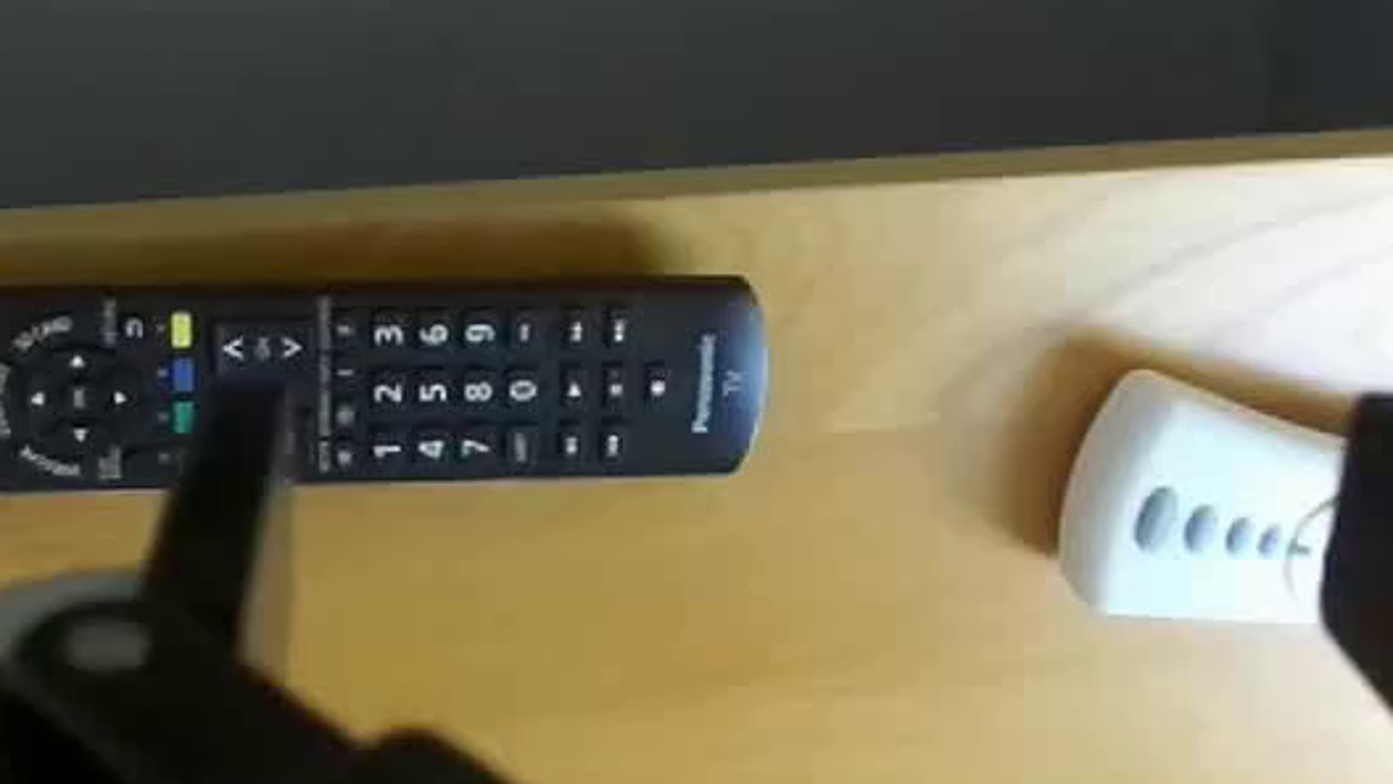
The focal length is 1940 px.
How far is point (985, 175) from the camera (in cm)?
47.8
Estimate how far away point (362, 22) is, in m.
0.683
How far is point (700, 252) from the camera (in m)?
0.474
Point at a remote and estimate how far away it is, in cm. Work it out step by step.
Location: (27, 392)
Opposite edges: (304, 288), (307, 478)
Size in the image = √((307 − 304)² + (478 − 288)²) = 190 px
Real size ≈ 4.6 cm
Distance = focal length × real size ÷ size in the image = 1940 × 4.6 ÷ 190 = 47.0 cm
